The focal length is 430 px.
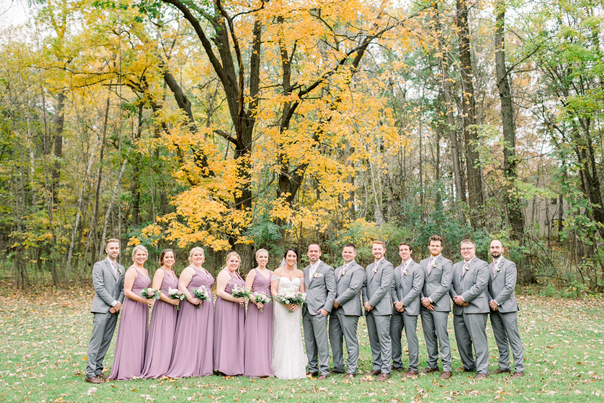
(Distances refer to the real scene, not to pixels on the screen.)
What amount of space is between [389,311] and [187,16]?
32.7ft

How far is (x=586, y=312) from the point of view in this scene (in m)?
11.5

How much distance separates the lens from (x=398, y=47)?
1250 centimetres

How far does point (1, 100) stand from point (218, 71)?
26.9 ft

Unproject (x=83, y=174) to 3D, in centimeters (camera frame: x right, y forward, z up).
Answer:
(-1076, 2109, 131)

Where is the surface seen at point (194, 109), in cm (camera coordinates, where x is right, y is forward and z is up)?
(-486, 1939, 417)

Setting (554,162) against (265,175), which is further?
(554,162)

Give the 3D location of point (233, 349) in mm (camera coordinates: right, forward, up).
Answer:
(-999, 6289, -2169)

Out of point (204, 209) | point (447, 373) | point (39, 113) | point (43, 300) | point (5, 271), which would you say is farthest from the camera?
point (5, 271)

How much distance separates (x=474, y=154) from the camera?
56.4 feet

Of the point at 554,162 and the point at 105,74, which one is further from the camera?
the point at 554,162

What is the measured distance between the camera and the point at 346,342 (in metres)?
6.03

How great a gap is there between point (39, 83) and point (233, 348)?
14.4 meters

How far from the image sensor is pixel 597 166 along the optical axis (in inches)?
573

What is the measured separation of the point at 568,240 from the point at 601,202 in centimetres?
196

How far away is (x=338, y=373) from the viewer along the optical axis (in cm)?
634

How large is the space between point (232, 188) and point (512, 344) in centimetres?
866

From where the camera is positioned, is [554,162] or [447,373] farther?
[554,162]

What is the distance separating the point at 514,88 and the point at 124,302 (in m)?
23.4

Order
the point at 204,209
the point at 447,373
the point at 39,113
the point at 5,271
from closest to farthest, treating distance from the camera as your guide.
the point at 447,373 < the point at 204,209 < the point at 39,113 < the point at 5,271

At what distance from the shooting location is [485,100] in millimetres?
24891

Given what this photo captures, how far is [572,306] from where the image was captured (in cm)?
1238

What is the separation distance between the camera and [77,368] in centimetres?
654
